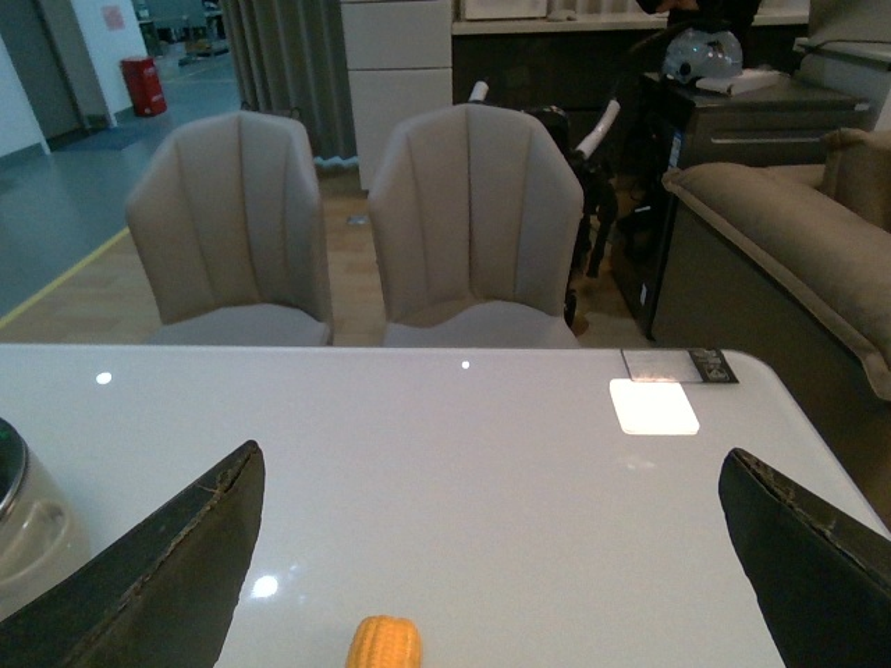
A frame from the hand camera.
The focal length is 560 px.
Operator: Which way should I jog the tool to line it up with the corn at <384, 640>, left or right? Tell me briefly.
Robot: I'd say left.
Operator: Before grasping, in my camera's picture, do I need to go up or down to point straight at the corn at <384, 640>? Tell me briefly.
Robot: Shift down.
Operator: how far ahead of the gripper tips is the corn at <384, 640> along its axis
Tell me briefly.
Robot: Estimated 145 millimetres.
